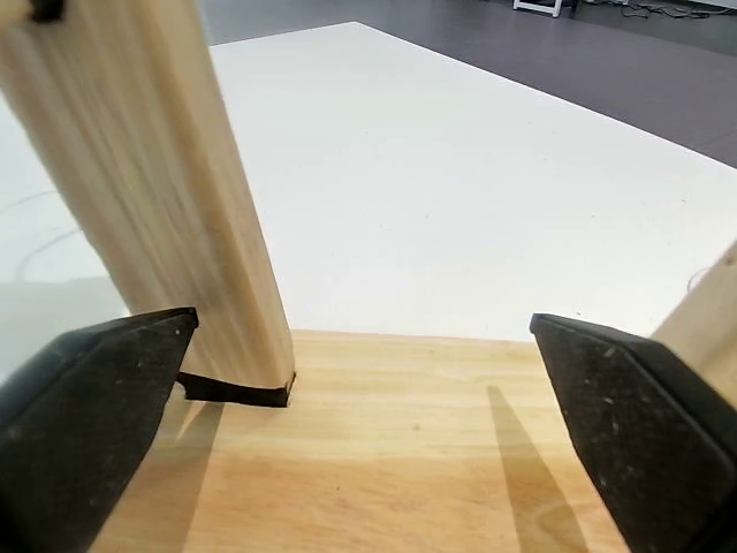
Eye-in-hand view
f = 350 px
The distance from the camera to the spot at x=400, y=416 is 120mm.
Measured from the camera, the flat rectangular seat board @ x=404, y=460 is 110mm away.
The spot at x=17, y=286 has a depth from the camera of 187mm.
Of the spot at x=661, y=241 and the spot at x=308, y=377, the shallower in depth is the spot at x=308, y=377.
